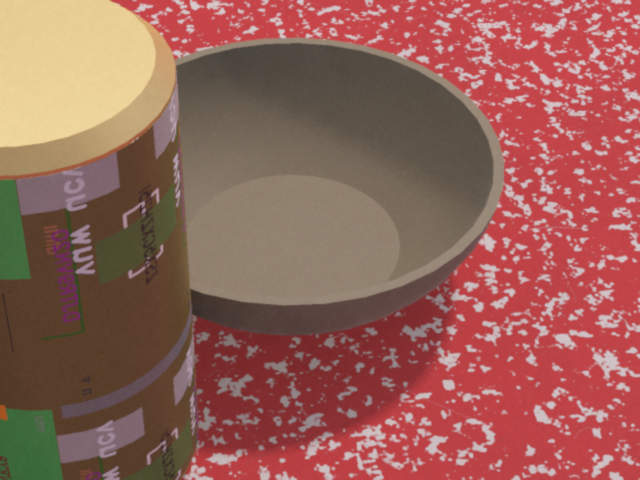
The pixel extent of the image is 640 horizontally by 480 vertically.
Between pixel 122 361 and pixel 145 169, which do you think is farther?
pixel 122 361

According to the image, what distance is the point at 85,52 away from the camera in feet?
1.038

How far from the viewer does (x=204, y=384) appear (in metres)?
0.411

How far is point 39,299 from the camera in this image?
1.031ft

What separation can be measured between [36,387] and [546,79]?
0.251 m

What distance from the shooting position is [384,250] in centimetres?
44.7

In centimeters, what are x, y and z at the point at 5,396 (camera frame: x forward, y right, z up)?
(33.5, -7.0, -3.5)

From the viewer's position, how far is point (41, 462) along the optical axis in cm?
34.9

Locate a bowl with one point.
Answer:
[326,183]

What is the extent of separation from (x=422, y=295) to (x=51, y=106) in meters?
0.137

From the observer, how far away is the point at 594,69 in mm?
525

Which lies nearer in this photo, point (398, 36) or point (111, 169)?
point (111, 169)

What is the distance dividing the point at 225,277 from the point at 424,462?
0.281 ft

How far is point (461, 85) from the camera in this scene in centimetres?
51.7

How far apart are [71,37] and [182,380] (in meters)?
0.090

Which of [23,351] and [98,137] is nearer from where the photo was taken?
[98,137]

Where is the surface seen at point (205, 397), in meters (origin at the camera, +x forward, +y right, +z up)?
(0.408, -0.031, -0.043)

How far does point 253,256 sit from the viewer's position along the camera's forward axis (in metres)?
0.444
